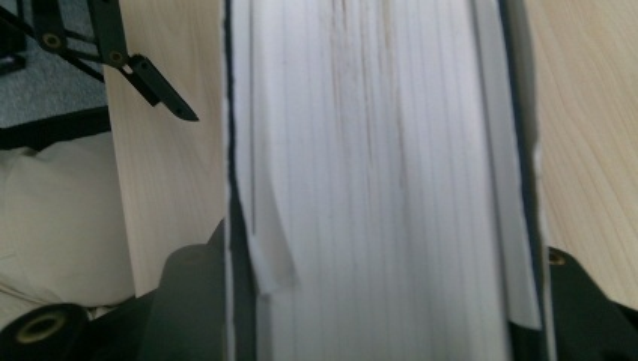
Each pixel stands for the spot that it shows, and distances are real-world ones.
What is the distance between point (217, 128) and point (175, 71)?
0.064 m

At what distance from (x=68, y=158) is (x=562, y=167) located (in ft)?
1.533

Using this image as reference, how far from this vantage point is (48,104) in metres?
0.992

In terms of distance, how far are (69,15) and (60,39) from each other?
4.046 feet

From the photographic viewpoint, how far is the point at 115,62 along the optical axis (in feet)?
0.491

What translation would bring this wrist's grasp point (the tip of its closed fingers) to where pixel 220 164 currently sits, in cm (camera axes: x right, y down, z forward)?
(-8.6, -1.9, 14.6)

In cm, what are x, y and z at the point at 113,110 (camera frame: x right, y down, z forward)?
(-17.0, -5.8, 26.9)

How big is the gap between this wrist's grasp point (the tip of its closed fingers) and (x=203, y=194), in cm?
17.3

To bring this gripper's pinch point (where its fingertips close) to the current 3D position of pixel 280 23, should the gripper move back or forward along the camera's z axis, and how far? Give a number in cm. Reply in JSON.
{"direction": "back", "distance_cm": 4.1}

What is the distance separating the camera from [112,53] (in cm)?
14.8

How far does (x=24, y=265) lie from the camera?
313 millimetres

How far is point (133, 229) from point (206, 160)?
0.252 feet

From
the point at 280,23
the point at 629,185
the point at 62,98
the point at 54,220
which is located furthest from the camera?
the point at 62,98

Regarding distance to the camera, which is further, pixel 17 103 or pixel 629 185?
pixel 17 103

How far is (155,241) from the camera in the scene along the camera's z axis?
248mm

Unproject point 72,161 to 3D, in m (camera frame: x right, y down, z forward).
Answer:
(-0.262, -0.020, 0.346)

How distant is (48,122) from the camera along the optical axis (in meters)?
0.449

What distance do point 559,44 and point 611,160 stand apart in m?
0.103

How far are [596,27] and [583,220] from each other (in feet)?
0.539

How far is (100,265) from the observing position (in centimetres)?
33.2

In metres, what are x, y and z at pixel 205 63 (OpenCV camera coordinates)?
(-0.095, -0.098, 0.275)

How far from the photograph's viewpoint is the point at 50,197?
32.4 cm

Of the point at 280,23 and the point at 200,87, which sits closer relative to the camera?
the point at 280,23

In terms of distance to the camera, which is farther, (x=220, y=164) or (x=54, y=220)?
(x=54, y=220)

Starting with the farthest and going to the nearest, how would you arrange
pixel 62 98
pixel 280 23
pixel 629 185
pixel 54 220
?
pixel 62 98 > pixel 54 220 > pixel 629 185 > pixel 280 23

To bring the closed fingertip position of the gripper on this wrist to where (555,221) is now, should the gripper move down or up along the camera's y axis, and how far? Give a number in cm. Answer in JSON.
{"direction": "down", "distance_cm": 2.5}

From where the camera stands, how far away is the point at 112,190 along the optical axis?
0.337 m
